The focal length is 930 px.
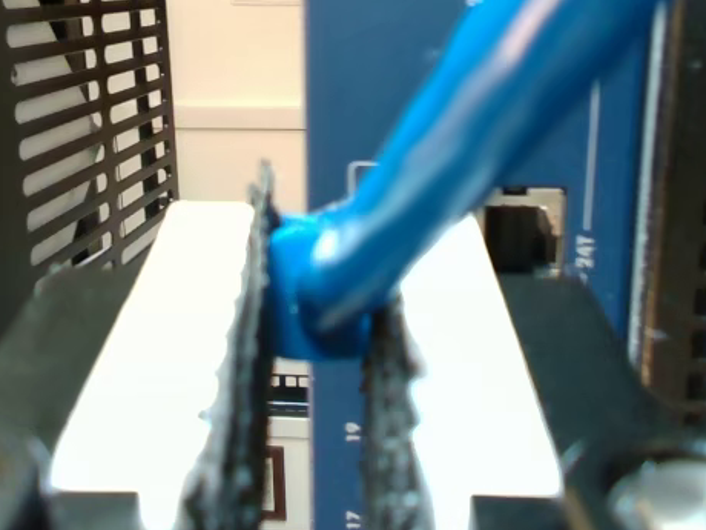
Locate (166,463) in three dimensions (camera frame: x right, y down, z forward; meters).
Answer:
(-0.014, 0.014, 0.069)

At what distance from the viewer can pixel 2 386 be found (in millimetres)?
77

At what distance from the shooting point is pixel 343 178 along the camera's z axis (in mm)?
131

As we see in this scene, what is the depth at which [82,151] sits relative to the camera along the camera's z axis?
1.398ft

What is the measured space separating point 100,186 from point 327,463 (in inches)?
13.03

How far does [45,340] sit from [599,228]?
0.254 feet

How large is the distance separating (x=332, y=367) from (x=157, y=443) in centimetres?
7.0

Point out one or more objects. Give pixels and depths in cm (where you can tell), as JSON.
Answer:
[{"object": "cable", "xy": [519, 72]}, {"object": "blue panel", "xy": [358, 25], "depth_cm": 12.4}]

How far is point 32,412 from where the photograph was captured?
74 millimetres

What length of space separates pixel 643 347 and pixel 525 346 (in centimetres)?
4.8

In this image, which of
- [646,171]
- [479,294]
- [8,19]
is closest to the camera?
[479,294]

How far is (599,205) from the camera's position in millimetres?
128

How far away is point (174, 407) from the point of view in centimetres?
7.5

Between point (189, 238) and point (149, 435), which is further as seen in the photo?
point (189, 238)

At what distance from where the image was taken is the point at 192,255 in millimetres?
98

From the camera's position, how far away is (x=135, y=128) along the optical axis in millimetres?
504

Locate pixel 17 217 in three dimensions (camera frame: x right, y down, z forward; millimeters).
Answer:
(-132, -19, 368)

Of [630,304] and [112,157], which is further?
[112,157]
